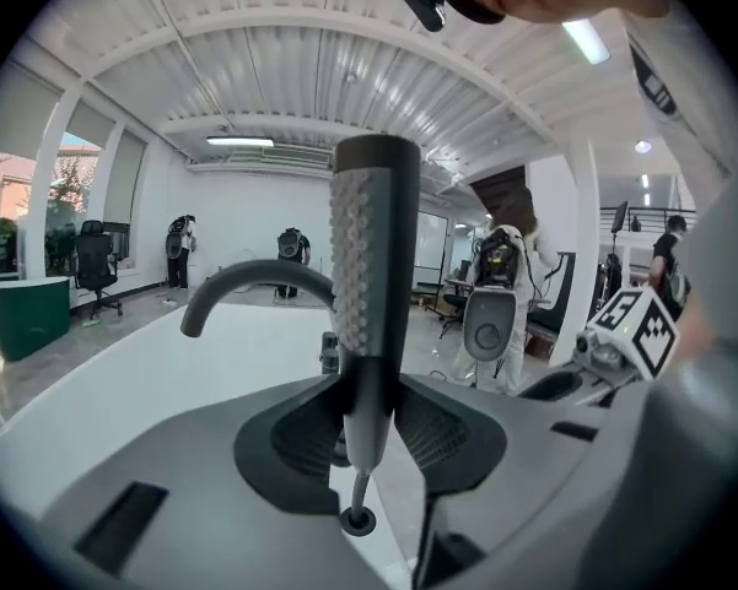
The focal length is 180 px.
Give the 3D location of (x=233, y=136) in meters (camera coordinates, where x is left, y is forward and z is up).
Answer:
(2.104, 1.899, 2.434)

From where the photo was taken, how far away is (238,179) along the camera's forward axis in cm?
306.7

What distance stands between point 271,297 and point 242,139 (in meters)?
2.702

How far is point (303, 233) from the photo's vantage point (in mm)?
3793

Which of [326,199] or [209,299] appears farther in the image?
[326,199]

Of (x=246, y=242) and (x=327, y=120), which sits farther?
(x=246, y=242)

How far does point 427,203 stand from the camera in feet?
13.964

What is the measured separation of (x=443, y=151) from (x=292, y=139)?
8.707 feet

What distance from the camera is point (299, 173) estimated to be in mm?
3194

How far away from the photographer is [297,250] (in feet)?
9.259

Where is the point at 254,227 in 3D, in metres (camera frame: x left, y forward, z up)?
(2.443, 3.435, 1.426)

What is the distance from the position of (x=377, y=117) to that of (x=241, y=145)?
8.712ft

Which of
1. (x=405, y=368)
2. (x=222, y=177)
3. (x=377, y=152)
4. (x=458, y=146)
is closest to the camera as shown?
(x=377, y=152)

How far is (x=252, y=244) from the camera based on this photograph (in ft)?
11.498

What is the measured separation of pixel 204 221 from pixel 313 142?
284.1 cm

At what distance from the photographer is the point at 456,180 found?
3107mm

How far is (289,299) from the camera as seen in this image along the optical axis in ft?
10.056
